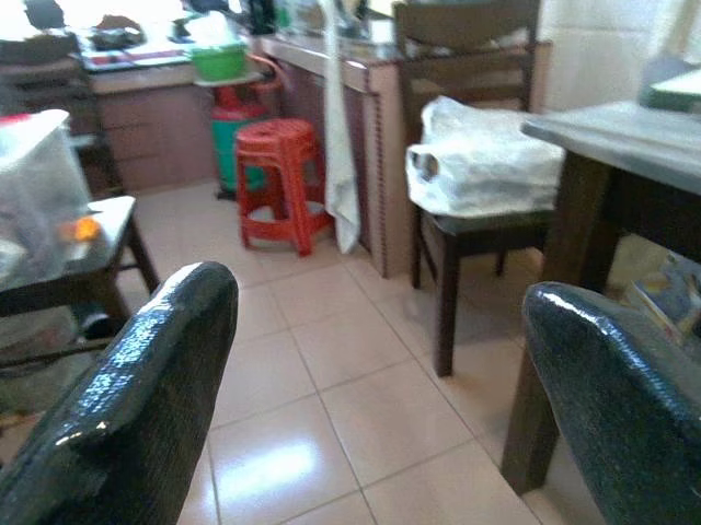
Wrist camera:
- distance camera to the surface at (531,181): 93.5 cm
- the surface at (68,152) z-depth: 104.0 cm
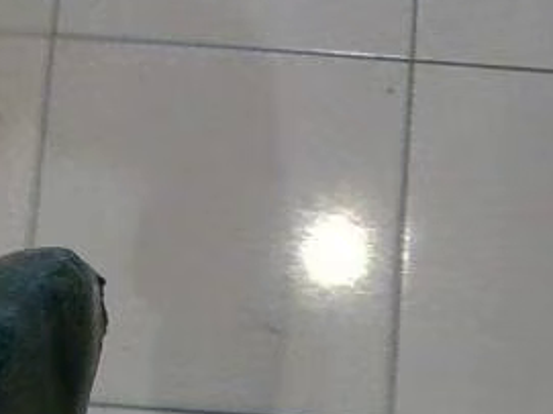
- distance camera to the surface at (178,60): 68.2 cm
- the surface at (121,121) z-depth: 67.6 cm
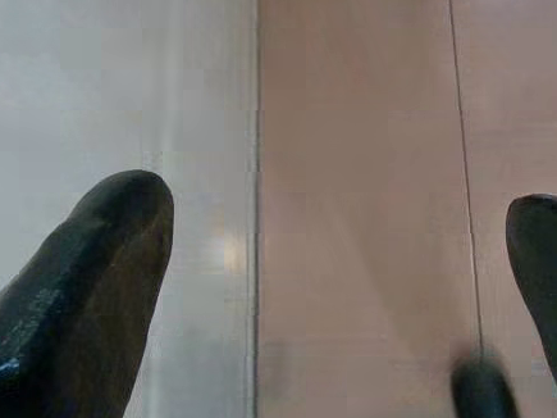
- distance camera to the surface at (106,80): 39.6 cm
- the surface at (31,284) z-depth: 6.7 cm
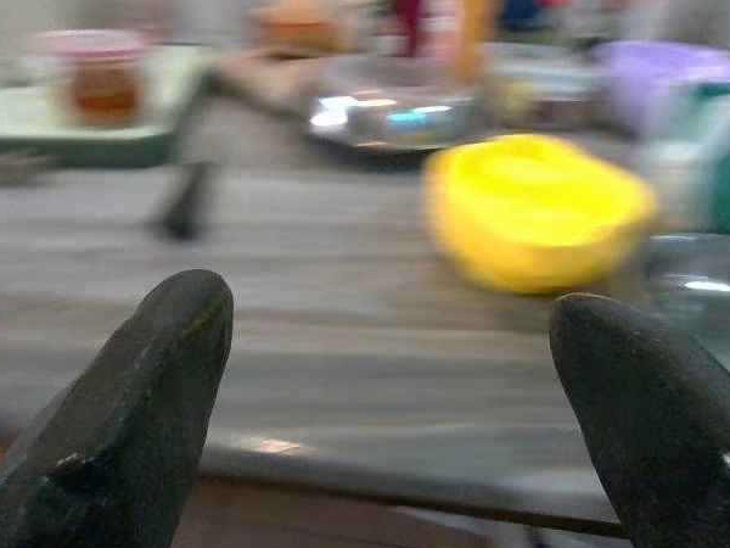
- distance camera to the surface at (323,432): 19.0 cm
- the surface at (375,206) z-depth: 34.8 cm
